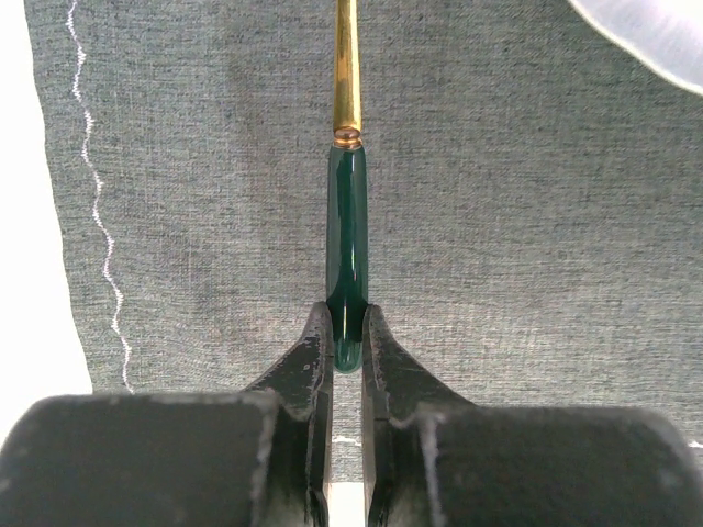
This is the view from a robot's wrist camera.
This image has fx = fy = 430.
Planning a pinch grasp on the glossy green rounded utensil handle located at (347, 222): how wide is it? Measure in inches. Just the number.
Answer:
0.5
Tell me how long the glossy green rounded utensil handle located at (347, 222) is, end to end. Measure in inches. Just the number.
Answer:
2.9
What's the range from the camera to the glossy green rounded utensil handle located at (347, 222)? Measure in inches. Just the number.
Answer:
5.4
